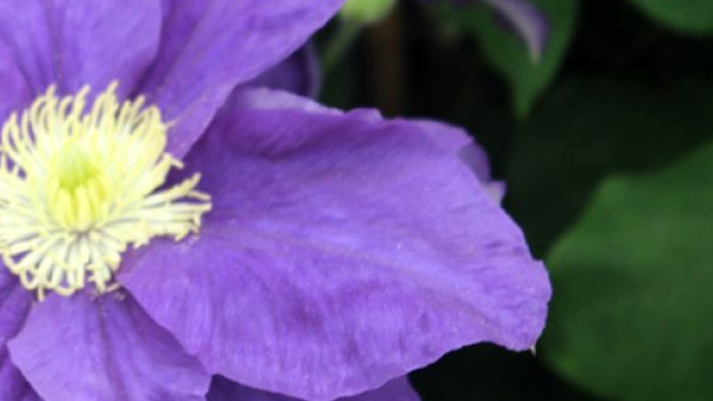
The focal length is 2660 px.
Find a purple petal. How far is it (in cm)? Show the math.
Pixel: (337, 253)
Endpoints: (131, 253), (546, 275)
Apparent size = sqrt((546 - 131)^2 + (275 - 253)^2) = 416 px
Physical size: about 6.0 cm
Depth = focal length * physical size / apparent size = 2660 * 6.0 / 416 = 38.4 cm
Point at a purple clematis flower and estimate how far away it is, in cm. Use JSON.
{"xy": [63, 255], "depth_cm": 41.1}
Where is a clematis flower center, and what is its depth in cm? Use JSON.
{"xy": [78, 189], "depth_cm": 40.9}
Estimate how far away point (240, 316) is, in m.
0.385
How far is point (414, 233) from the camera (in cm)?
38.4
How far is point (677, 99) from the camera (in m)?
0.557
